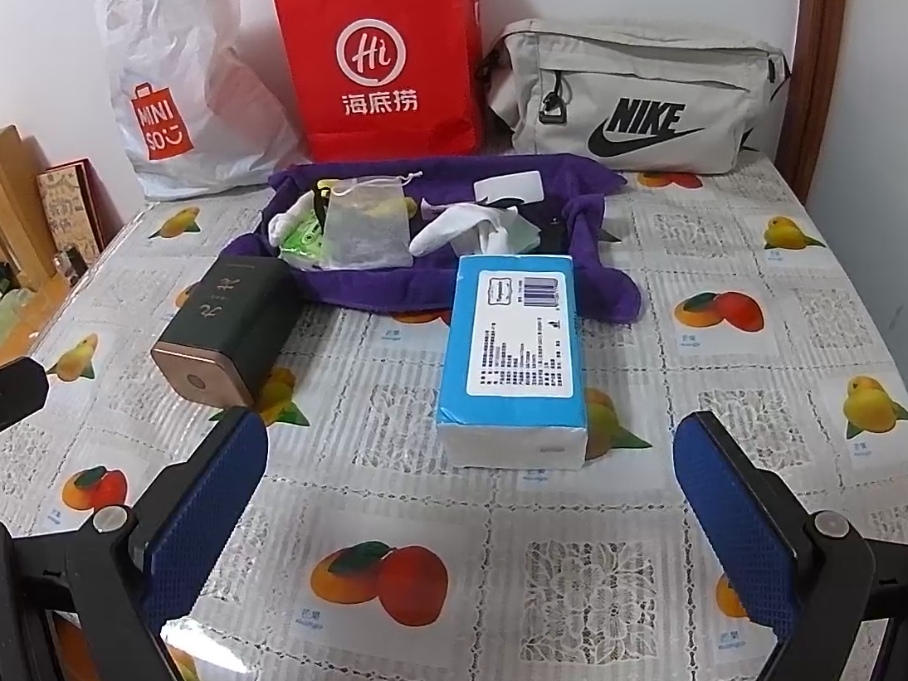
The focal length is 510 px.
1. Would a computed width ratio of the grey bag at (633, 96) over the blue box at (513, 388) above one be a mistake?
no
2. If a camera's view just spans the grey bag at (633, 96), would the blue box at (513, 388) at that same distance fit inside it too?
yes
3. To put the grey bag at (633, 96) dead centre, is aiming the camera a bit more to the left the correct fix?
no
